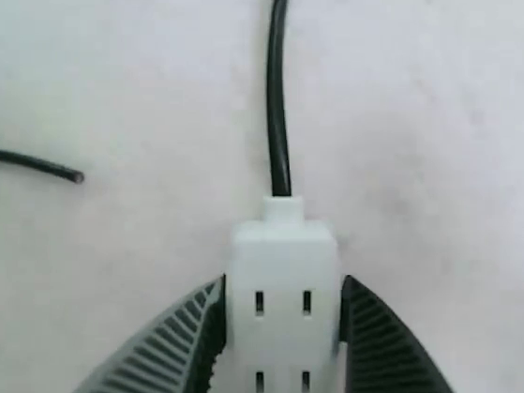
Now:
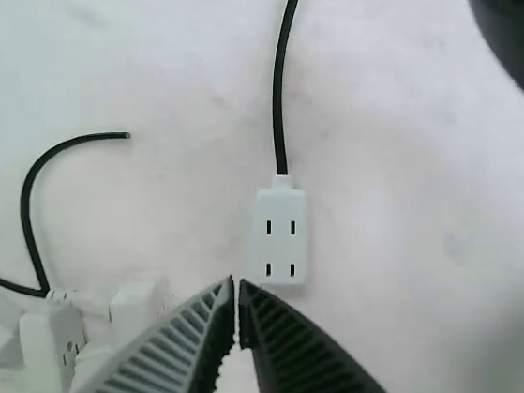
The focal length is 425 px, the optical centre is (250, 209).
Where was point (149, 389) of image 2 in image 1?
on the gripper
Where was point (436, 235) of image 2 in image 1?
out of view
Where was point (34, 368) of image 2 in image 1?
out of view
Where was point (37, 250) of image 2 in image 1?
out of view
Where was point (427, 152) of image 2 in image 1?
out of view
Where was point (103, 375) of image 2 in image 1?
on the gripper
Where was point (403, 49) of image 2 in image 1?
out of view
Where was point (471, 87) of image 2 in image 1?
out of view
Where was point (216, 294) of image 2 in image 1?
on the gripper
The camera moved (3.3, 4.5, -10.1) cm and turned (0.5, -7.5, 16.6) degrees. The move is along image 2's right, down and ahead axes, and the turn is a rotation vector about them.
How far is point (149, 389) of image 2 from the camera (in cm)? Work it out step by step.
Match in image 1: it moves with the camera, so can't triangulate
Depth ≈ 8.8 cm
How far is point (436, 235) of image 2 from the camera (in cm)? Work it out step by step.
Match in image 1: out of view, so can't triangulate
Depth ≈ 21.2 cm
